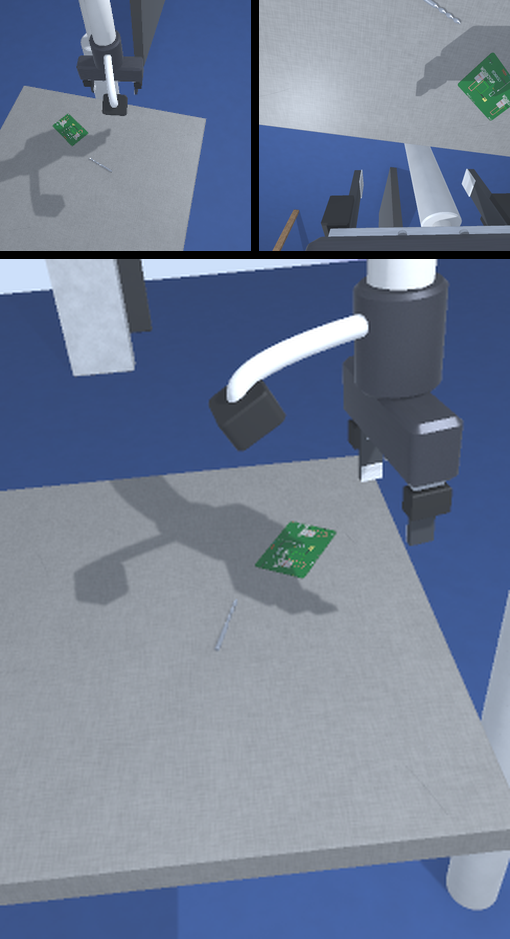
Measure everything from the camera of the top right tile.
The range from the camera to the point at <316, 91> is 21.5 cm.
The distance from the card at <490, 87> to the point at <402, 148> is 107.5 cm.
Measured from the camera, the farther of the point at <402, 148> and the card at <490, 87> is the point at <402, 148>.
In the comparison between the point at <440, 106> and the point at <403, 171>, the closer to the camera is the point at <440, 106>.
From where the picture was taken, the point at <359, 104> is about 22.4 cm away.
